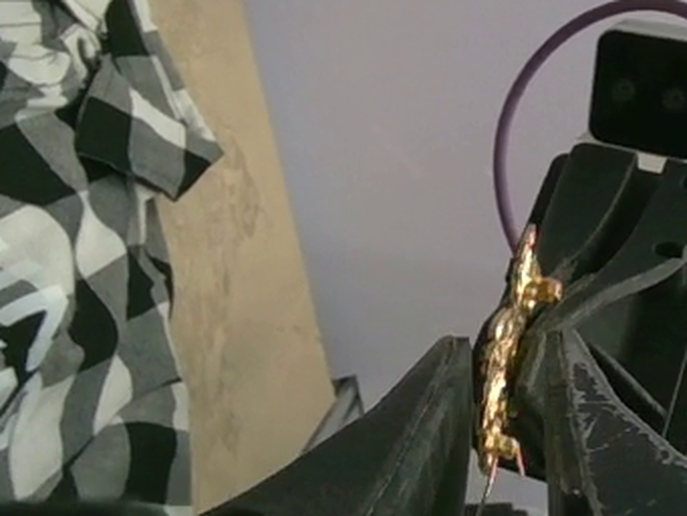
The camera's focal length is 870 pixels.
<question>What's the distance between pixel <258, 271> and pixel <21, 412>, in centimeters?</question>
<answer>33.2</answer>
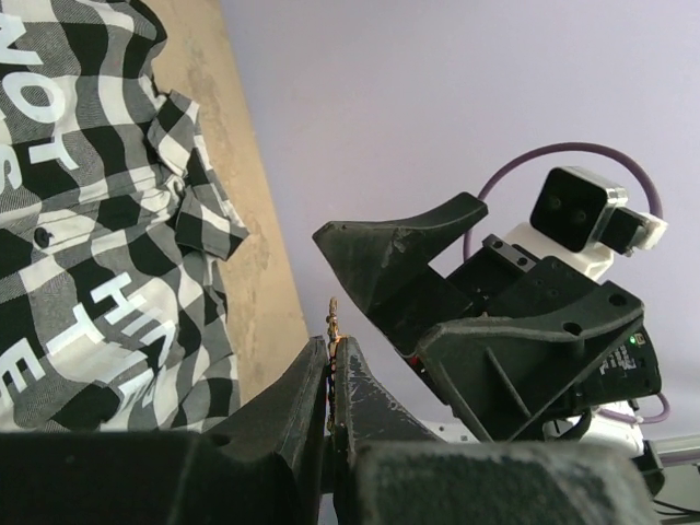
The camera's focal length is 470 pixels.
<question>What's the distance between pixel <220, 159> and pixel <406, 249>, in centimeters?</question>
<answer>39.2</answer>
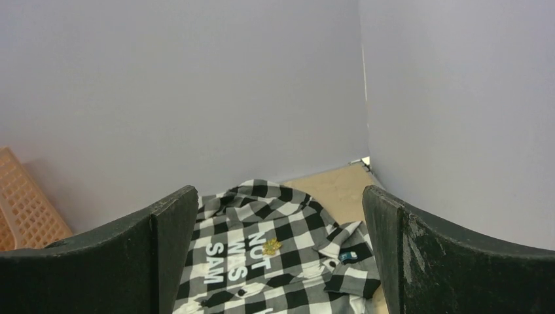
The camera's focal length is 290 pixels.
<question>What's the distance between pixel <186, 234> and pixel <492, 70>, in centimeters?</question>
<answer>35.5</answer>
